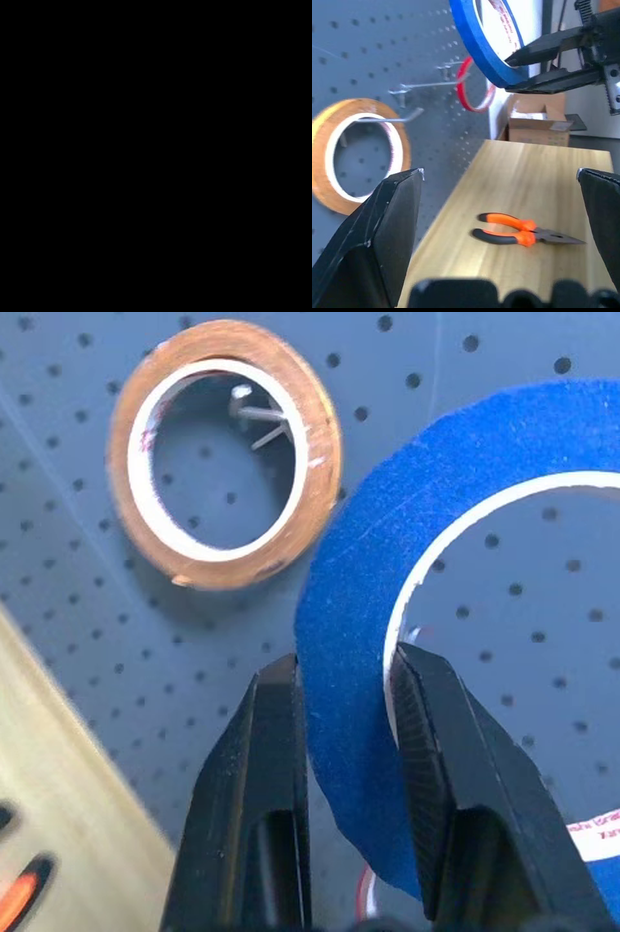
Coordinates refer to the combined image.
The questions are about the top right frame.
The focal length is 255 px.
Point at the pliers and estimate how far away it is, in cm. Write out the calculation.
Pixel: (523, 234)
Edges: (526, 247), (529, 220)
Apparent size = sqrt((529 - 526)^2 + (247 - 220)^2) = 27 px
Physical size ≈ 4.2 cm
Distance from the camera = focal length * physical size / apparent size = 255 * 4.2 / 27 = 39.7 cm
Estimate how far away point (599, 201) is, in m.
0.090
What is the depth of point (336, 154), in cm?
22.0
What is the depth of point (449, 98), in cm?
42.5
